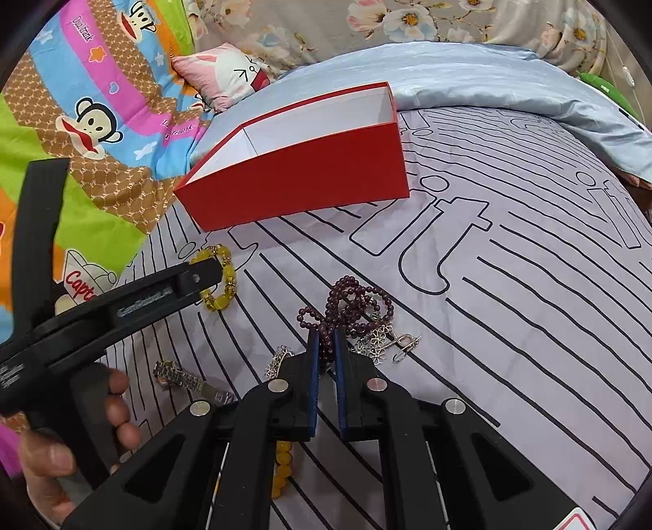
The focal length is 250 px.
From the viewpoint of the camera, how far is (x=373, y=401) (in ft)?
0.225

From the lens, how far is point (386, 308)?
0.468ft

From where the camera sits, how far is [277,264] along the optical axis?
19.3 centimetres

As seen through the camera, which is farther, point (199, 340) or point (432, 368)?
point (199, 340)

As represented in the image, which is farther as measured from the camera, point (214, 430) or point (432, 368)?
point (432, 368)

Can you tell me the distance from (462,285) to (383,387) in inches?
3.61

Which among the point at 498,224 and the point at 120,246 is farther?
the point at 120,246

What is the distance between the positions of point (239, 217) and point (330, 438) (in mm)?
212

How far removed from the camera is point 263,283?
186 millimetres

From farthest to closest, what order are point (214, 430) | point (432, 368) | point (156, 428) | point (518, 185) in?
point (518, 185), point (156, 428), point (432, 368), point (214, 430)

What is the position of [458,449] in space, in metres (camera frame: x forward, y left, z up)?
(0.044, -0.032, -0.043)

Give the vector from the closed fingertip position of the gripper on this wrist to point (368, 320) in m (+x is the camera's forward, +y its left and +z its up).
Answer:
(0.012, -0.022, 0.010)

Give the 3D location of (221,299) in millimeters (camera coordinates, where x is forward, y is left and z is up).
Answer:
(185, 83, -20)

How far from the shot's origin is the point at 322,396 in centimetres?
12.2

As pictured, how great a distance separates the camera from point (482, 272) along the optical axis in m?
0.133

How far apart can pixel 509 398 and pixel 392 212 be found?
15.1cm

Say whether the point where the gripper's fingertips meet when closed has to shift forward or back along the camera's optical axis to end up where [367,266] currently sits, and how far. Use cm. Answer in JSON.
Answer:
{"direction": "forward", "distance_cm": 3.5}

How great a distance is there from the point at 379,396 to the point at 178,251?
282 mm

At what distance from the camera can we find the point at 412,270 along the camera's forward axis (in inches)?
5.95

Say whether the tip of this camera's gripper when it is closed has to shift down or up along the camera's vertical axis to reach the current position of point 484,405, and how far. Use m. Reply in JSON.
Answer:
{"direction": "down", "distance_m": 0.026}

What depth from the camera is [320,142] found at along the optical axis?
0.163 meters

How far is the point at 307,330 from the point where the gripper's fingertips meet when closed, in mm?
26

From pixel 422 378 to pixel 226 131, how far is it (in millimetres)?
555

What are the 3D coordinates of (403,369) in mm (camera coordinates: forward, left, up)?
(118, -39, -48)

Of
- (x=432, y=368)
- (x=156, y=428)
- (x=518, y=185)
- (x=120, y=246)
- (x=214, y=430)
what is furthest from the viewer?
(x=120, y=246)

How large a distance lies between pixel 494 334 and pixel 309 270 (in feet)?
0.418

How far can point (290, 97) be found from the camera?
0.467 meters
